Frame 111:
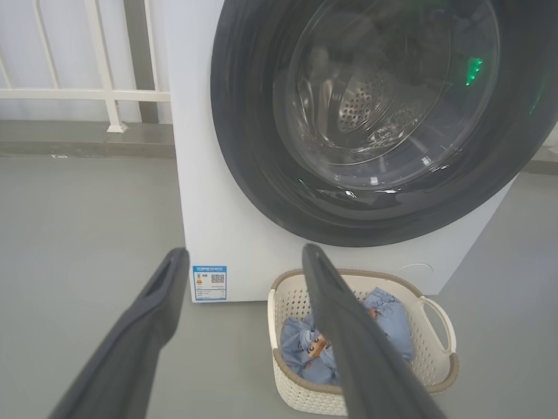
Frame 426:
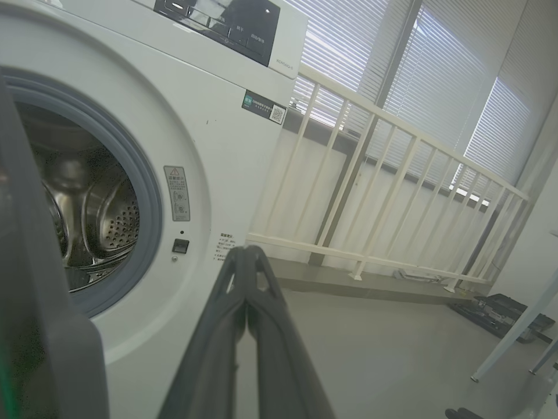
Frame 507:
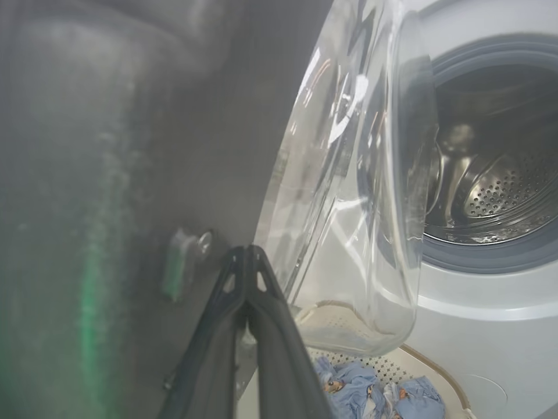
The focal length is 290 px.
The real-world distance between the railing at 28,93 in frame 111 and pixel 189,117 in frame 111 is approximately 40 inches.
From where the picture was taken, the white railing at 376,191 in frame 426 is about 58 inches away.
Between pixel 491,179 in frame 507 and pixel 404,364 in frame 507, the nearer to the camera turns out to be pixel 404,364 in frame 507.
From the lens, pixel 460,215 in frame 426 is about 69 inches away.
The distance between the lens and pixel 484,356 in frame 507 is 20 inches.
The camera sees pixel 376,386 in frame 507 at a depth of 20 inches.
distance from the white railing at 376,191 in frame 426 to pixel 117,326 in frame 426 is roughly 52 inches
